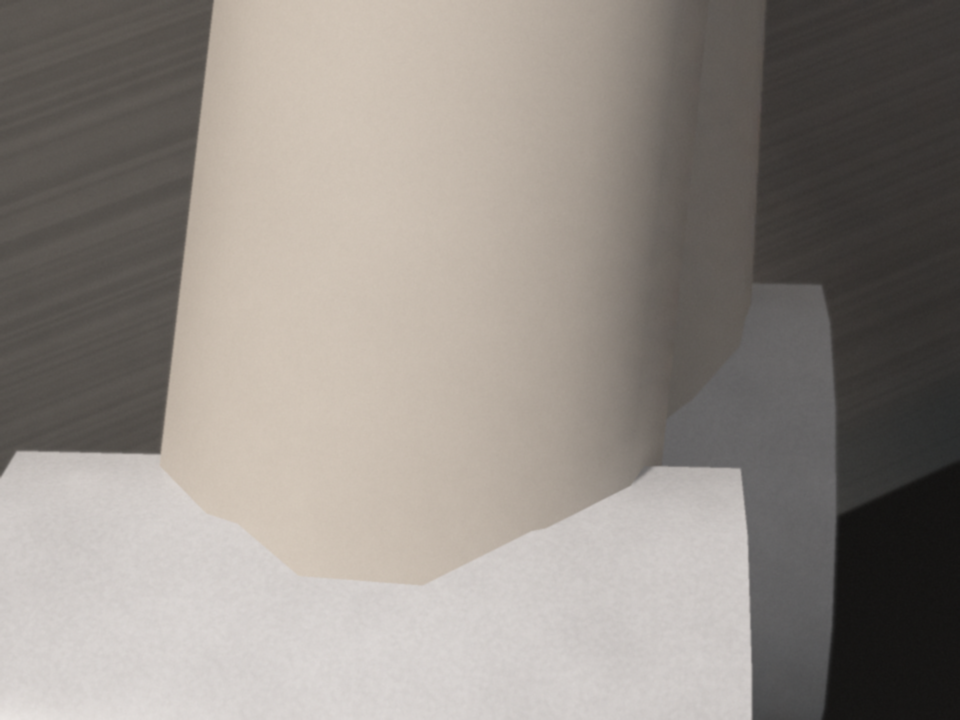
measured depth of the spot at pixel [758, 94] - 44 cm
measured depth of the spot at pixel [798, 709] - 45 cm
measured depth of the spot at pixel [929, 692] - 65 cm
measured depth of the spot at pixel [523, 464] - 31 cm
measured depth of the spot at pixel [455, 29] - 31 cm
